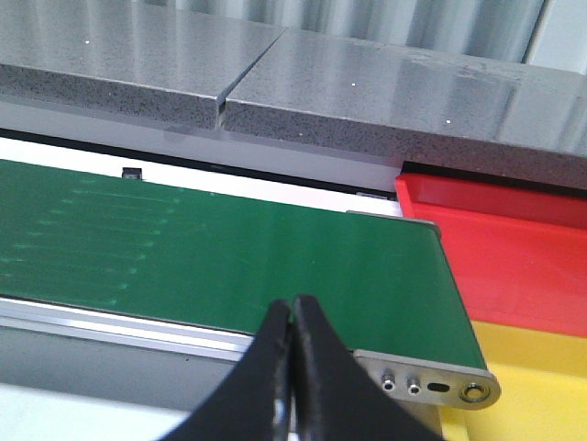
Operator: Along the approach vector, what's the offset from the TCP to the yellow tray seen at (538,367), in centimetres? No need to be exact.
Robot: approximately 18 cm
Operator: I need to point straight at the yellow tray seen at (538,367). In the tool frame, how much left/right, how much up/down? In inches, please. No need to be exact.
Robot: right by 7 in, down by 6 in
